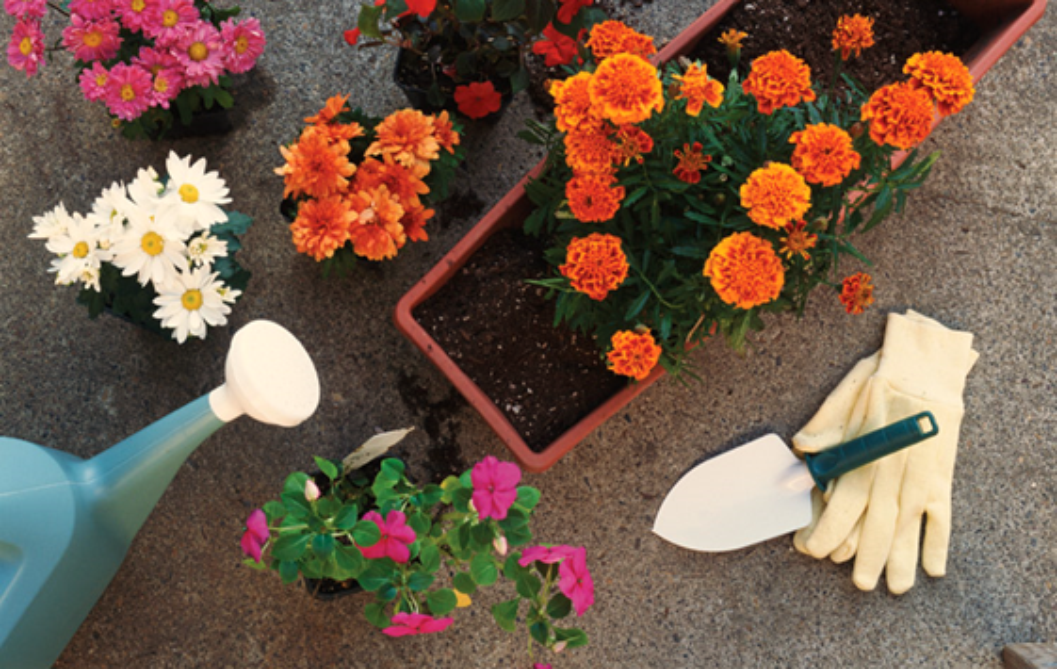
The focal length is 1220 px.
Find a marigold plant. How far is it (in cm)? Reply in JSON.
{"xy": [718, 187], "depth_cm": 96.6}
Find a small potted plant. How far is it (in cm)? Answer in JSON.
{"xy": [422, 547], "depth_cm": 94.1}
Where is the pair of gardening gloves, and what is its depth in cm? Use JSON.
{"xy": [899, 477], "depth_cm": 116.4}
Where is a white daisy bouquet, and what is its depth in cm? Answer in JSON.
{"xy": [153, 249], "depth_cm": 93.4}
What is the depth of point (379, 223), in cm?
100.3
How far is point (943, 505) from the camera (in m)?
1.169
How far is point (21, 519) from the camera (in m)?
0.967
